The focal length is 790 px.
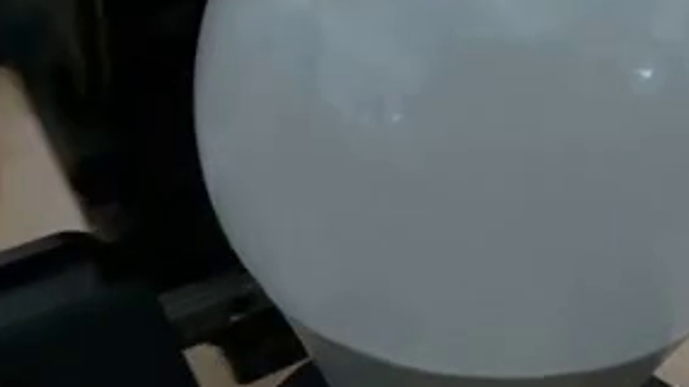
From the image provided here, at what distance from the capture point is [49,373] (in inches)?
4.53

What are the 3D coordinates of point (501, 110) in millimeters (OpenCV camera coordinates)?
(13, -7, 63)

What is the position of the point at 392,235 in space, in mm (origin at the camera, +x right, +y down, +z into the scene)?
(4, 4, 67)

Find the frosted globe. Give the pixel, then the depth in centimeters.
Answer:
(508, 90), 6.3 centimeters

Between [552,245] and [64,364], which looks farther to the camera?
[64,364]

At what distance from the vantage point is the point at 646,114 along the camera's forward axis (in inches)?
2.48

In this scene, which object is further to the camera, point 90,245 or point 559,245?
point 90,245

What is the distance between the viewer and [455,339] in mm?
67

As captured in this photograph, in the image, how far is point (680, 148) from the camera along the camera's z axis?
6.3 cm

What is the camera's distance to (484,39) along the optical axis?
0.209 feet

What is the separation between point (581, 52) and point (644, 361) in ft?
0.09

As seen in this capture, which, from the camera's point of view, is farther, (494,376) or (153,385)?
(153,385)

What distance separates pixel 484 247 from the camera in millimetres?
65

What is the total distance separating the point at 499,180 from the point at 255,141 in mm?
22

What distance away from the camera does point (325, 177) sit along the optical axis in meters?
0.07

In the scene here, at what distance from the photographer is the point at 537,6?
0.209ft
